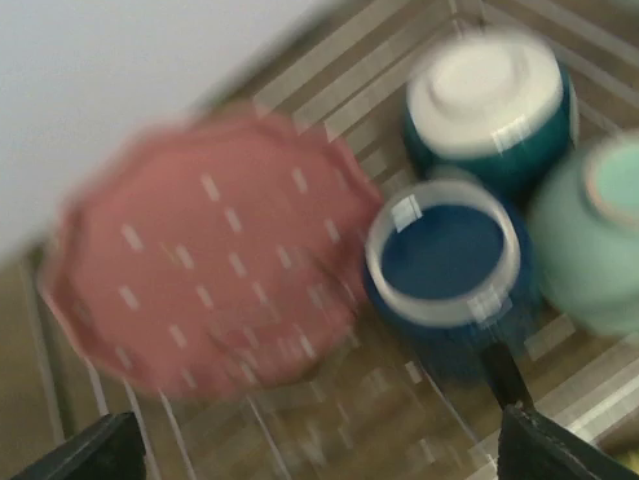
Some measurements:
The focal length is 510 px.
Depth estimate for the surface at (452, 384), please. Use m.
0.323
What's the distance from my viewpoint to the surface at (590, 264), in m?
0.255
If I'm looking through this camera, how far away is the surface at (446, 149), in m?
0.312
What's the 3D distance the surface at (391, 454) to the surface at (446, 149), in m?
0.195
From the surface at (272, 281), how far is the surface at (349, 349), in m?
0.081
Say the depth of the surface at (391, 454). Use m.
0.318
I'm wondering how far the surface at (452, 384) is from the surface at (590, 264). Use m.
0.118
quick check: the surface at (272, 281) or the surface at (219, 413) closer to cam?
surface at (272, 281)
